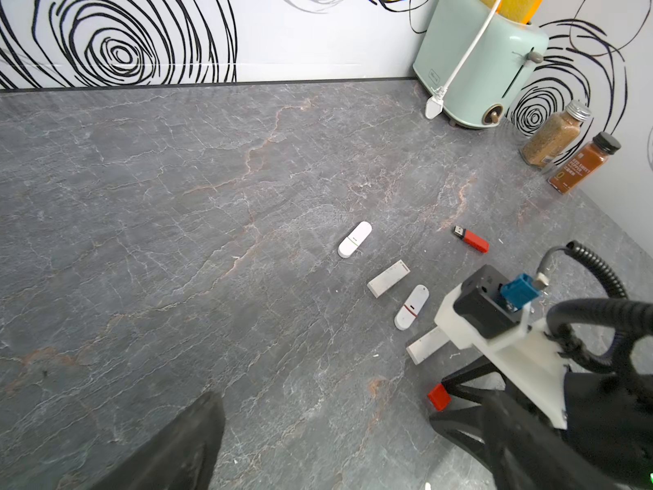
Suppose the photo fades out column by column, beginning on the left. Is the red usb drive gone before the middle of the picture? No
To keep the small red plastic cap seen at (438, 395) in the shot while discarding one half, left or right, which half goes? Left
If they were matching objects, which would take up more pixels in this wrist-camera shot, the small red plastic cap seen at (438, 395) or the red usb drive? The small red plastic cap
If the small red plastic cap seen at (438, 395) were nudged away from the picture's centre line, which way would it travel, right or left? Right
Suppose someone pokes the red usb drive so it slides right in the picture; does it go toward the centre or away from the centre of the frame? Away from the centre
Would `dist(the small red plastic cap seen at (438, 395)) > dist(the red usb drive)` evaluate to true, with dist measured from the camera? No
